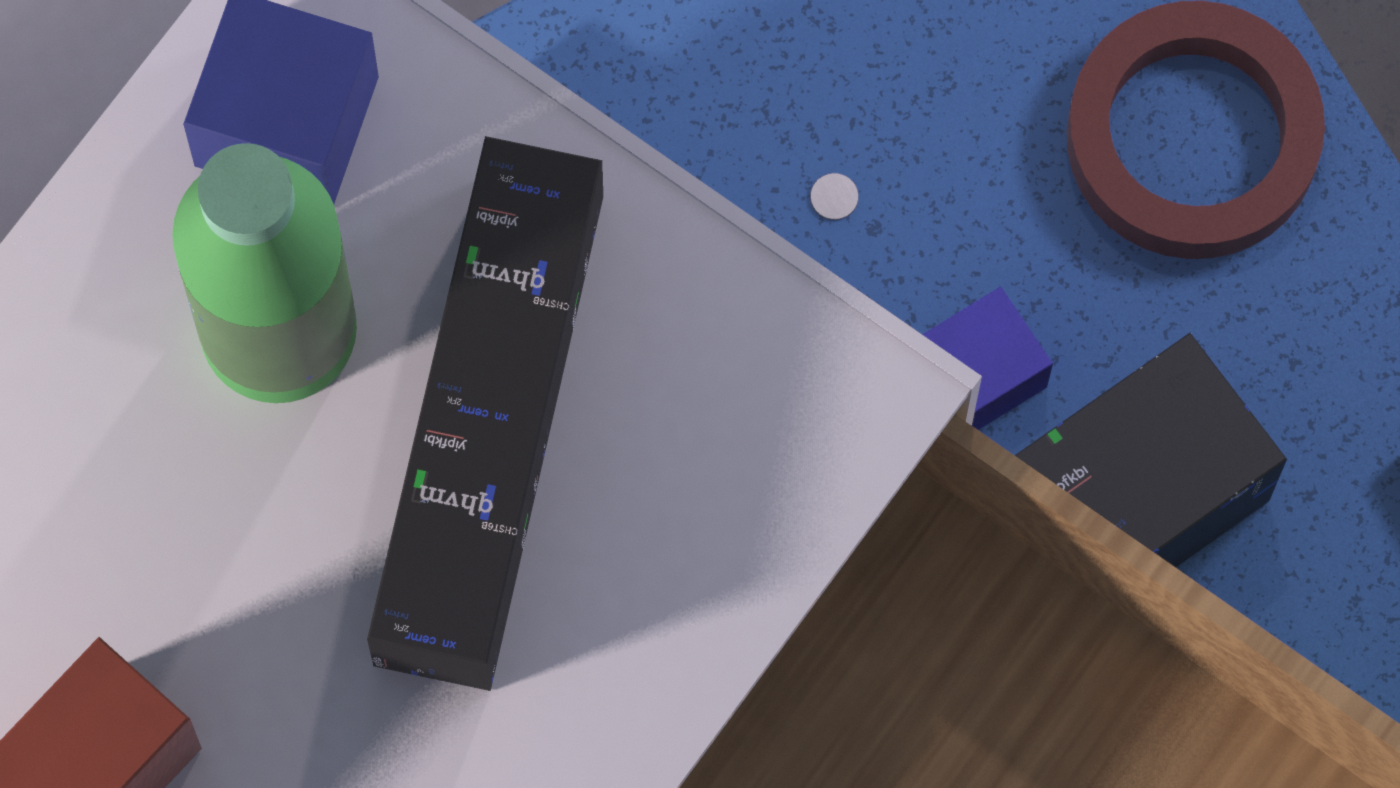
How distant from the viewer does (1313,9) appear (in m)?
3.513

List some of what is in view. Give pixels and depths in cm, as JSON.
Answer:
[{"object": "coin", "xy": [834, 196], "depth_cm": 252.3}, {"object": "bottle", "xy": [265, 275], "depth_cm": 187.7}]

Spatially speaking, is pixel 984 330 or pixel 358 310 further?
pixel 984 330

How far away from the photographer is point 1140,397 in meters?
2.425

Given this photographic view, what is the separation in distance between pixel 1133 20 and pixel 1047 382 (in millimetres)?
164

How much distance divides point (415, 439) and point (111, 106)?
0.176m

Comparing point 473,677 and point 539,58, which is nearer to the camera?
point 473,677

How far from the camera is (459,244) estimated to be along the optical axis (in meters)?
1.972

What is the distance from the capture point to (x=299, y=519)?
1992mm

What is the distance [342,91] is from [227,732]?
221 millimetres

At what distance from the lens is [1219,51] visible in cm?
253.2

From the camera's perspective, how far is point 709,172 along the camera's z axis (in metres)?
2.527

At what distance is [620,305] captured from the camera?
79.21 inches

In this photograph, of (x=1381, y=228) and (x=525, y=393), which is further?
(x=1381, y=228)

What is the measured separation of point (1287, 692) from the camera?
6.650 feet

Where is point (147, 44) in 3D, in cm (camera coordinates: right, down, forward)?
(-25.9, -16.4, 273.8)

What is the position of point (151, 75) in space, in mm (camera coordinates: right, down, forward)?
(-191, -111, 2032)

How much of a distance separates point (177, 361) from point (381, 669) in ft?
0.426
